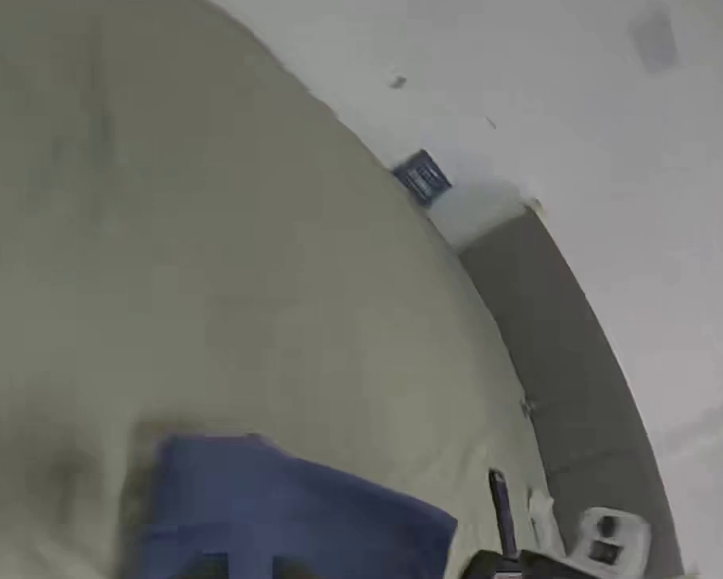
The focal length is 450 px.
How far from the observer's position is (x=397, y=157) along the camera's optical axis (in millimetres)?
1354

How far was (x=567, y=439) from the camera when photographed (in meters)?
1.028

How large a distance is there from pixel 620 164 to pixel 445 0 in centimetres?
88.7

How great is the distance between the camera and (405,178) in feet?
4.625

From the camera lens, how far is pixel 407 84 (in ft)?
3.891

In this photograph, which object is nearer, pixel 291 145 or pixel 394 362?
pixel 394 362

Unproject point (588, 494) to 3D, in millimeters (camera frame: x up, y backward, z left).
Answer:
(-444, -927, -561)

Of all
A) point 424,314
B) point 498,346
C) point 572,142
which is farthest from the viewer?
point 572,142

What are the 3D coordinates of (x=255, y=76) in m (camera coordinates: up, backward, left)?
(0.393, -0.757, 0.171)

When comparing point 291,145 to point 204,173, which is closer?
point 204,173

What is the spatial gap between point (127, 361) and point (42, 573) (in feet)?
0.413

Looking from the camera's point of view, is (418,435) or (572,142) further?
(572,142)

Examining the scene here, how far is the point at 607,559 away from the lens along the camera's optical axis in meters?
0.235

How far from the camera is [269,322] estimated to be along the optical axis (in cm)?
36.8

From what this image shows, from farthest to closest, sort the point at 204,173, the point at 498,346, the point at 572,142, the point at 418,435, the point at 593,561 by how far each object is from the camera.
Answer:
the point at 572,142
the point at 498,346
the point at 418,435
the point at 204,173
the point at 593,561

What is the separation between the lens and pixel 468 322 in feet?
3.557

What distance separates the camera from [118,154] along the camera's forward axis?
30.6 cm

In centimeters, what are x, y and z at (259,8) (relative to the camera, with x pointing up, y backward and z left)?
(68.4, -94.9, 19.9)

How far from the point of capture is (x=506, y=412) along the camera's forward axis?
97.0 centimetres

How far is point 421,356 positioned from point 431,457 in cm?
17.3

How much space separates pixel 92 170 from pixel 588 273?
2038 mm

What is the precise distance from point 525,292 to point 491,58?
0.672 m

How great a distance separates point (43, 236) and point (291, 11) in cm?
99.5
